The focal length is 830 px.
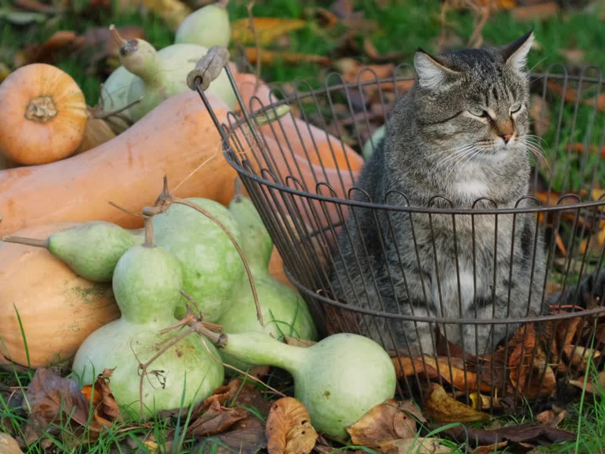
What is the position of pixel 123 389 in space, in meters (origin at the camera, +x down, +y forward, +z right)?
(0.44, 2.24, -0.48)

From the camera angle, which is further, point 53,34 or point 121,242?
point 53,34

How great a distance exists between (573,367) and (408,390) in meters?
0.51

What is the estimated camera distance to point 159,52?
11.1 feet

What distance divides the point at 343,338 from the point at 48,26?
3466mm

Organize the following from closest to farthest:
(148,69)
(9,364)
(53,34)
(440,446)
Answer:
(440,446) < (9,364) < (148,69) < (53,34)

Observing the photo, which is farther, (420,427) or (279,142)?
(279,142)

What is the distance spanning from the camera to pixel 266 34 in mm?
4898

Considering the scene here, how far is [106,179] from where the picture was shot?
2958 millimetres

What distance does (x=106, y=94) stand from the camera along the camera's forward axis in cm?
352

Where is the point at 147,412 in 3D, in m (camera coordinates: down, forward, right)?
(0.50, 2.24, -0.42)

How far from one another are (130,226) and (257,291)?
0.63 metres

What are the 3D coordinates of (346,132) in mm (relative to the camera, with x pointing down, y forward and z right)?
(-485, 4245, 224)

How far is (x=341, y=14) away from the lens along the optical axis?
528cm

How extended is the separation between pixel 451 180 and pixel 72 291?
3.89ft

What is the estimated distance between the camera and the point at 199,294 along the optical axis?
2.48 m

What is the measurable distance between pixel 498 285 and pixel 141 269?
107cm

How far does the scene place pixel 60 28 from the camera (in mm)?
4998

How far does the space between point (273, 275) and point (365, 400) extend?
0.84 metres

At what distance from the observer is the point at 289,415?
2.22 metres

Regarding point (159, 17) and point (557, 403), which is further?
point (159, 17)

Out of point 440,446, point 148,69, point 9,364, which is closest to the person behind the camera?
point 440,446

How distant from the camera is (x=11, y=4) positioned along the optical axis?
5.22 m
